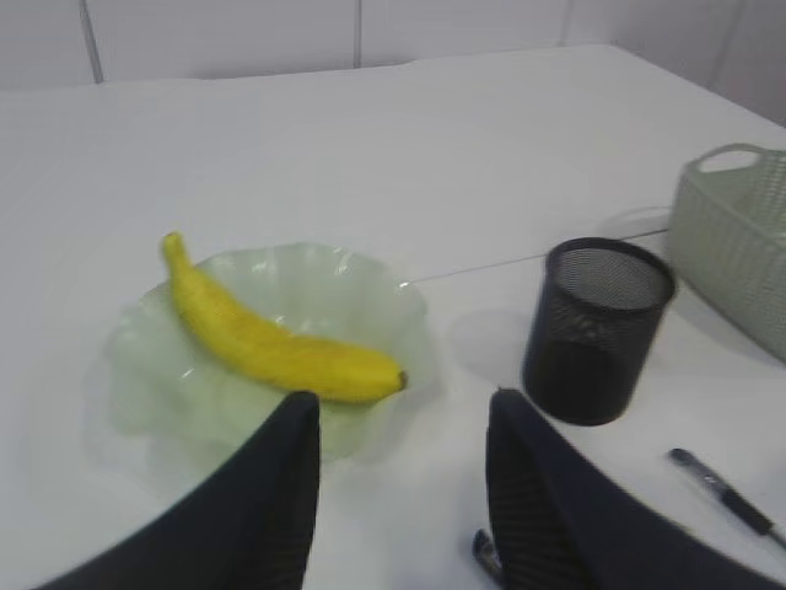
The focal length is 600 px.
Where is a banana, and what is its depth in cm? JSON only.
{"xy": [342, 371], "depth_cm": 41.1}
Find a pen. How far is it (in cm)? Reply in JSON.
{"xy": [705, 476], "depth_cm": 38.9}
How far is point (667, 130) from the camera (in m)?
0.837
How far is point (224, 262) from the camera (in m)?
0.475
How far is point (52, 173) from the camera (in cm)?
69.6
